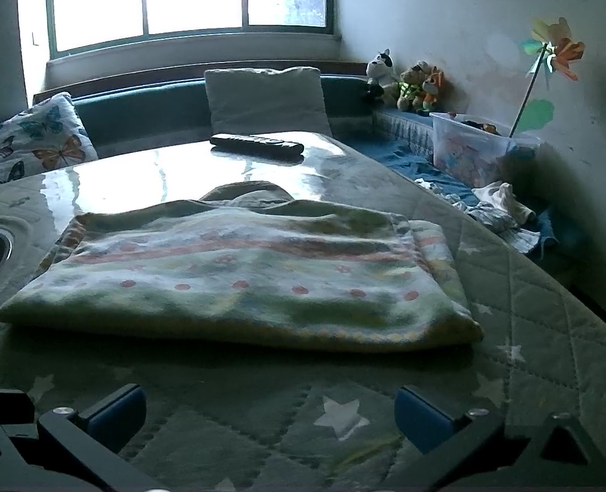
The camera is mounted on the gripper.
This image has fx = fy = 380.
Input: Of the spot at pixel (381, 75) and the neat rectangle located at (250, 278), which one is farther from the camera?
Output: spot at pixel (381, 75)
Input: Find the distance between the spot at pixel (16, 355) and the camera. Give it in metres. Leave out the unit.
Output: 0.196
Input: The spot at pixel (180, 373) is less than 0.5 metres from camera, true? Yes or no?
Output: Yes.
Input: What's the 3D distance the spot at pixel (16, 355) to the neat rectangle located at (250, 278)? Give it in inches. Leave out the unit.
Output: 6.7
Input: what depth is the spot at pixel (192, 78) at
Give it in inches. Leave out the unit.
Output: 84.1
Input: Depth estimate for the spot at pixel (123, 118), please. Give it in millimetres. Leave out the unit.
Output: 1699
